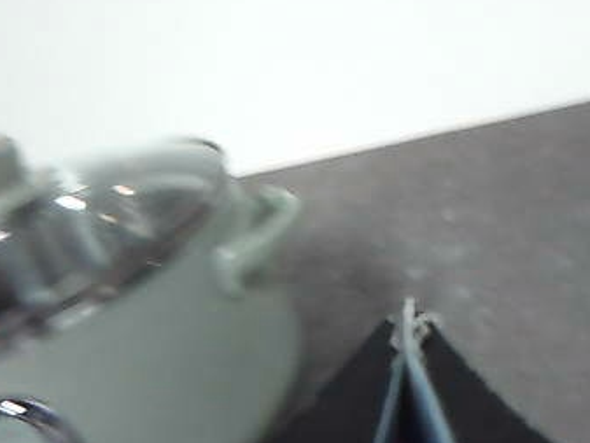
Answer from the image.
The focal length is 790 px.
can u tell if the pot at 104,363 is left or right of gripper left
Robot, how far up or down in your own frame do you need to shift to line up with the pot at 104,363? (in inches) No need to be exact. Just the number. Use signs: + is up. -5
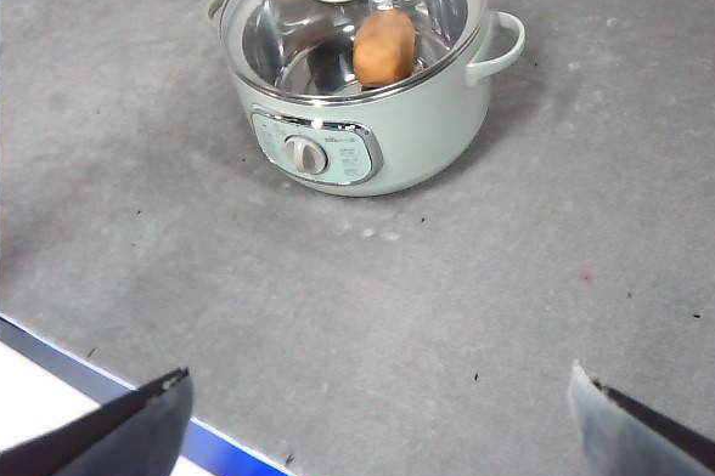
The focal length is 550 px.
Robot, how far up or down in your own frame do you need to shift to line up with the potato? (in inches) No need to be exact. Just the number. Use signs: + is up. +3
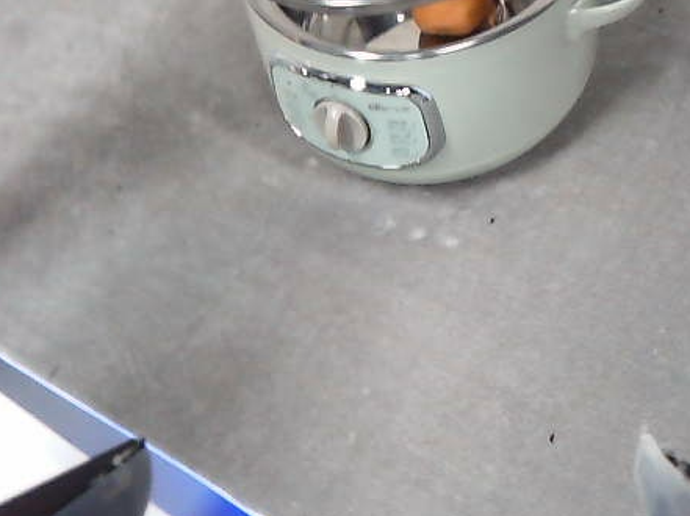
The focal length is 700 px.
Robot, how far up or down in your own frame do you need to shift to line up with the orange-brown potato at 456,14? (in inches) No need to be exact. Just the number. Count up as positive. +4
